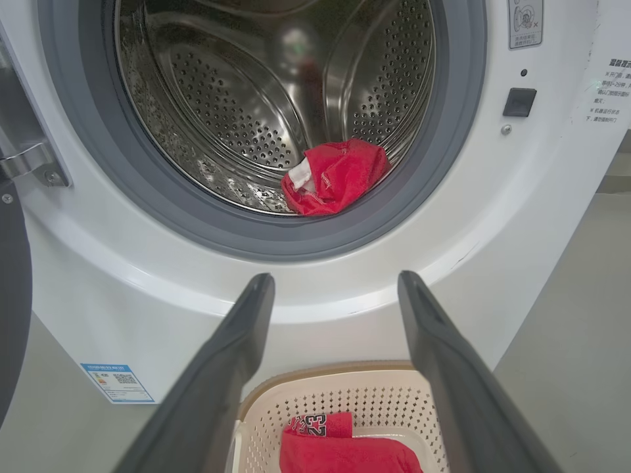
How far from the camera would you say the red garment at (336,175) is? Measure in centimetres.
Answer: around 38 cm
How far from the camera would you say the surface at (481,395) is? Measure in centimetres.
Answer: around 6 cm
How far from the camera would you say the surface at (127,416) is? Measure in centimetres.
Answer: around 54 cm
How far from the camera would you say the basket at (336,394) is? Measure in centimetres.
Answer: around 45 cm
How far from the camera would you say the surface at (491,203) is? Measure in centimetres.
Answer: around 30 cm
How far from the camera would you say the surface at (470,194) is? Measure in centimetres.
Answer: around 30 cm
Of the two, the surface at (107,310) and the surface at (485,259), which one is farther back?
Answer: the surface at (107,310)
